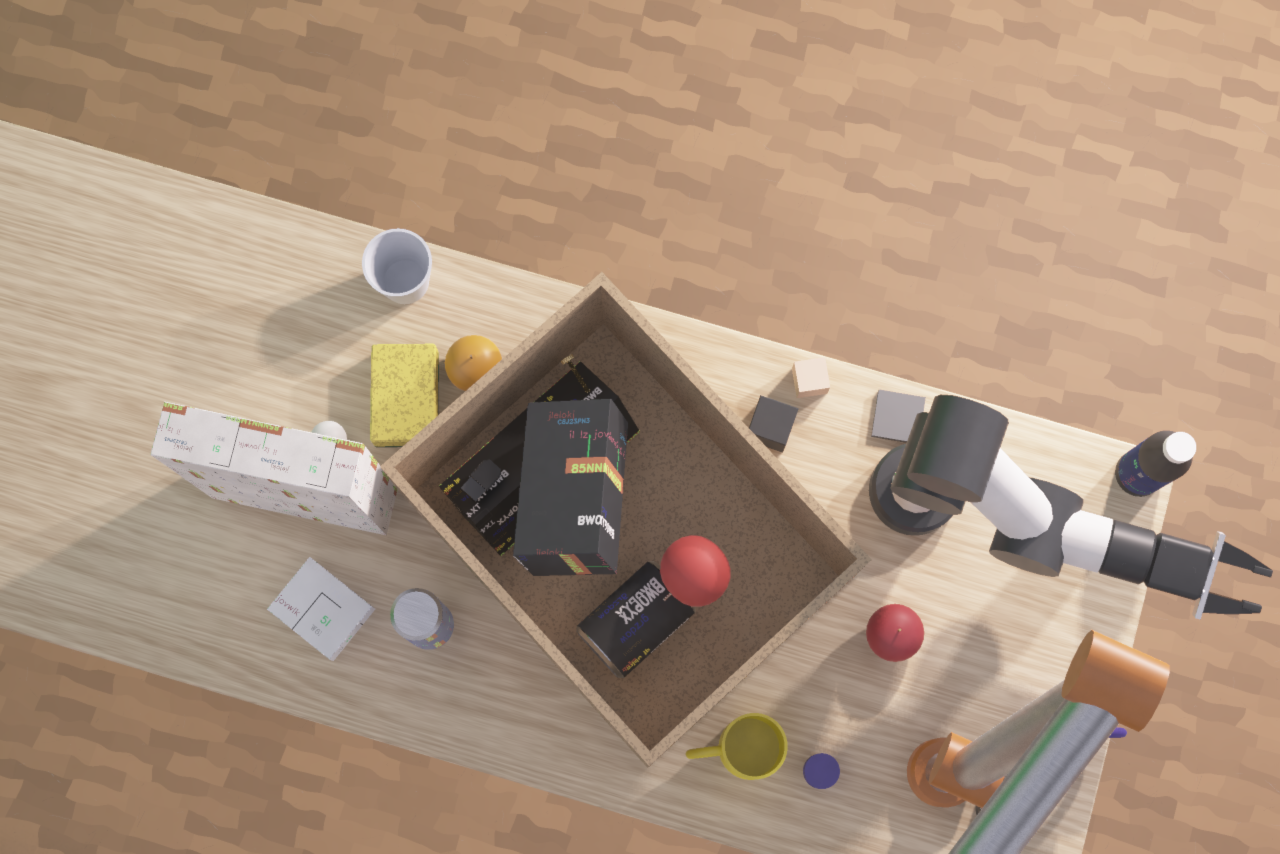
(1) From this vantage point, how far off is the point at [891, 641]? Report lengths in m. Round it. Tell me briefly.
Solution: Maybe 2.0 m.
(2) From this vantage point, how far off is the box at [571, 488]? Report lengths in m. Round it. Tell me briefly.
Solution: Maybe 1.9 m.
(3) From this vantage point, how far off is the sponge at [402, 391]? Report lengths in m. Round it. Tell me briefly.
Solution: Maybe 2.1 m.
(4) From this vantage point, how far off is the plug at [481, 479]? Report lengths in m. Round it. Tell me briefly.
Solution: Maybe 2.0 m.
(5) From this vantage point, how far off is the block at [773, 422]? Report lengths in m. Round it. Tell me briefly.
Solution: Maybe 2.1 m.
(6) From this vantage point, how far off is the point at [1203, 140]? Report lengths in m. Round it. Tell me briefly.
Solution: Maybe 3.1 m.
(7) is the point at [419, 183] nearer to camera compared to the point at [275, 515]
Solution: no
